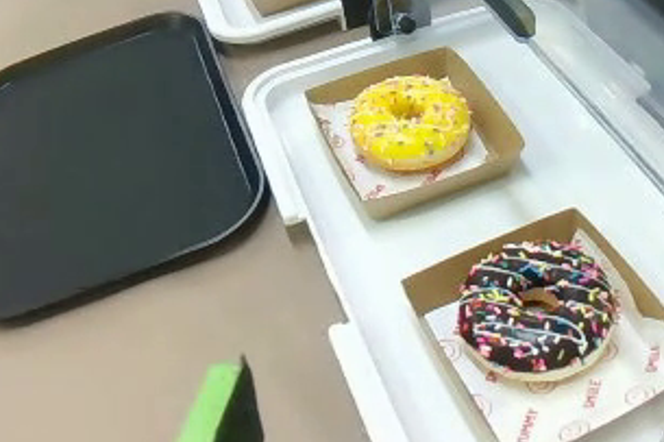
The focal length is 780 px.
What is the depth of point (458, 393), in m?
0.44
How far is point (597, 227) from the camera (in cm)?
49.6
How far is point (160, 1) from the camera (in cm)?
81.9
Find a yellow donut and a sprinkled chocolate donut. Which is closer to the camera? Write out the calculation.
Yellow donut: at (412, 125), depth ≈ 58.1 cm
Sprinkled chocolate donut: at (536, 312), depth ≈ 44.4 cm
Compare the depths: 44.4 < 58.1
Closer to the camera: sprinkled chocolate donut
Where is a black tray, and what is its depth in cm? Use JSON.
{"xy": [112, 168], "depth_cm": 62.4}
